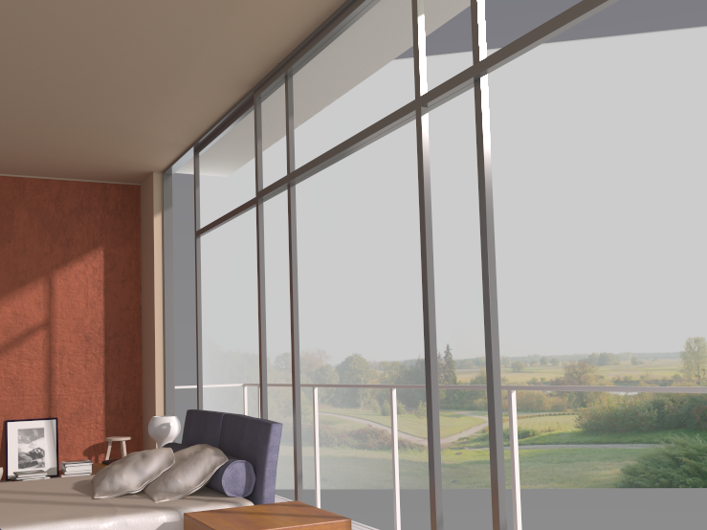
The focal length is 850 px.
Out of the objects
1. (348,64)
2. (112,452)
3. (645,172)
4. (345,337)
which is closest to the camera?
(348,64)

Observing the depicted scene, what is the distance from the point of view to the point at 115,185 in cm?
872

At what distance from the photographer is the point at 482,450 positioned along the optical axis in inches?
936

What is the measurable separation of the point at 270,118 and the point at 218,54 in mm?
1386

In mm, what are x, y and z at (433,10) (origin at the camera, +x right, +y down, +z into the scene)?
(446, -1408, 4732)

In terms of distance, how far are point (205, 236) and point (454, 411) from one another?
9.38m

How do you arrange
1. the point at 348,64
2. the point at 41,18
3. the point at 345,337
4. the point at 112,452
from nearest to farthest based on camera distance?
the point at 41,18 < the point at 348,64 < the point at 112,452 < the point at 345,337

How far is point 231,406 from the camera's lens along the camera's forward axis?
1013 inches

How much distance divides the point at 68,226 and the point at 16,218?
0.47 m

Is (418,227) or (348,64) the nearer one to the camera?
(348,64)

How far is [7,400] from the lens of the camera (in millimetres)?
8027

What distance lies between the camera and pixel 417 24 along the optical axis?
3908 millimetres

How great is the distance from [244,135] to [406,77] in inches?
752

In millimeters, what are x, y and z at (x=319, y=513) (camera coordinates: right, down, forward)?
(-154, 1107, 3753)

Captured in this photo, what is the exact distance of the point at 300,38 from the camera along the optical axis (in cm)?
509

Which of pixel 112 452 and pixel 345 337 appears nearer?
pixel 112 452

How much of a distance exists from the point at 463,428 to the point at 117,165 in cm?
1773

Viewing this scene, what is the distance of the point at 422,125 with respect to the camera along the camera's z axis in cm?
385

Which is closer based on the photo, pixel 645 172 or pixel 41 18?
pixel 41 18

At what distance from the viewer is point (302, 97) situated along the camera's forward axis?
6.18 metres

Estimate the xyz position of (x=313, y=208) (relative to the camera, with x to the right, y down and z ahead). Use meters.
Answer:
(-1.21, -1.72, 25.79)

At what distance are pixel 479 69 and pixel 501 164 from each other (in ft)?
70.7

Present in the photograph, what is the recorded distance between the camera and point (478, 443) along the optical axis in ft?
78.1
